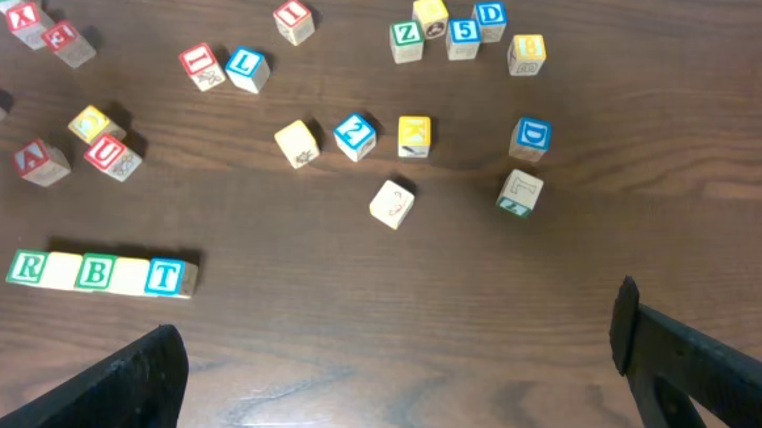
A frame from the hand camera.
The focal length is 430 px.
- What's the distance between the gripper's fingertips and the green block located at x=29, y=261 in millimetres?
- 418 mm.
- In this image, how far are the gripper's fingertips from the pale block located at x=294, y=138 in millimetres?
- 335 mm.
